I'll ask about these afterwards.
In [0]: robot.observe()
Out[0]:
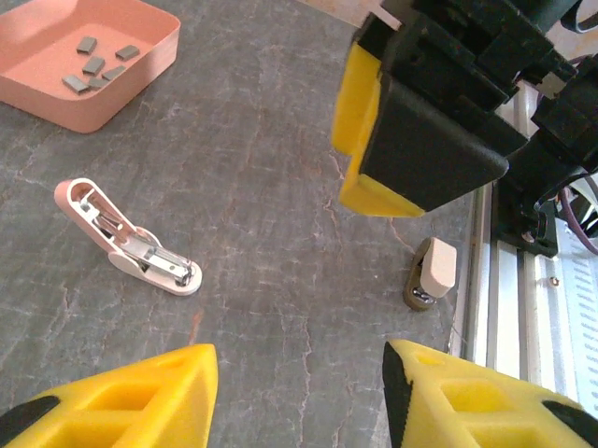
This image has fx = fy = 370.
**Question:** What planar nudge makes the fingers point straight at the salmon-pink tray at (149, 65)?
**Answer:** left 16 cm, then up 6 cm

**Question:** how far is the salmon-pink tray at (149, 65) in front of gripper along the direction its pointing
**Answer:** approximately 34 cm

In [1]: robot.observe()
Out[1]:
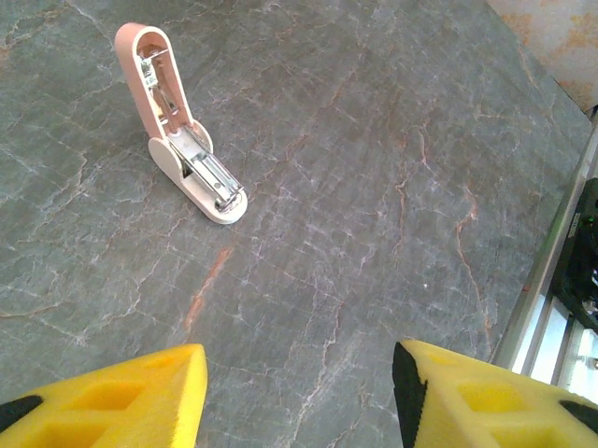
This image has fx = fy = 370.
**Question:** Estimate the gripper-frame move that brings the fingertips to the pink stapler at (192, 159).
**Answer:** left 6 cm, then up 1 cm, then forward 14 cm

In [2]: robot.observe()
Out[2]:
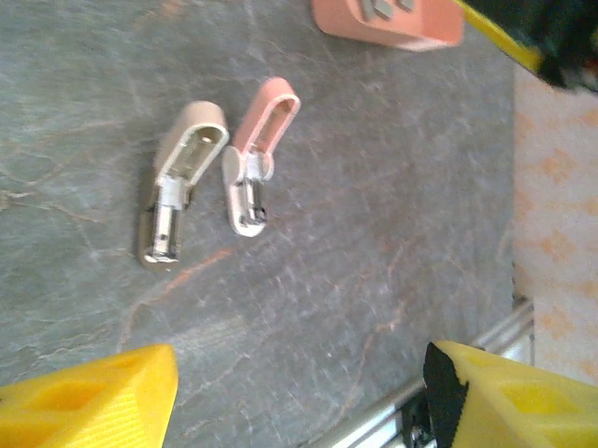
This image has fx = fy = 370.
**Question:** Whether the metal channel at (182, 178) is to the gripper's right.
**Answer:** nope

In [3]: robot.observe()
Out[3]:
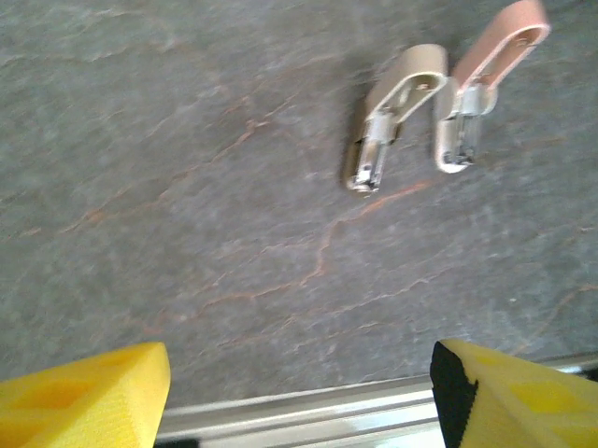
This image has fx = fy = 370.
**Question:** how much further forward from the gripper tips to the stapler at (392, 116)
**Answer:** approximately 17 cm

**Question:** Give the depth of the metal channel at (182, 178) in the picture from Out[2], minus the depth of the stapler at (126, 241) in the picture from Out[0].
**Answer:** -4 cm

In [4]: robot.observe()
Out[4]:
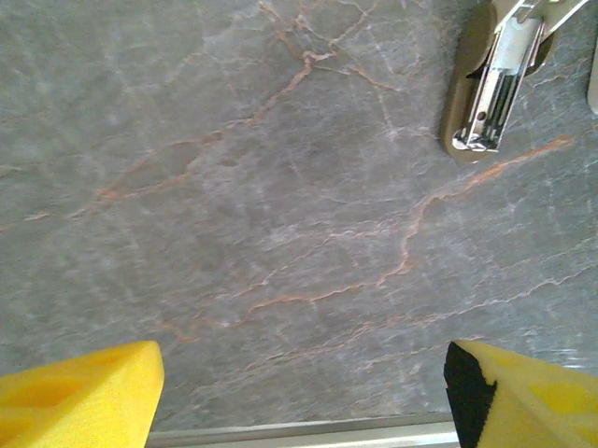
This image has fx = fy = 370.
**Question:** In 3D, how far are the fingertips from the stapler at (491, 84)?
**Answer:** approximately 14 cm

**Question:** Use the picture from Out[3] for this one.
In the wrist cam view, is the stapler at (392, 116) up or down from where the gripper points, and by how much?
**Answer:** up 3 cm

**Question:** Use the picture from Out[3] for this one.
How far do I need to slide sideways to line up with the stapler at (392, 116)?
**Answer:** right 6 cm

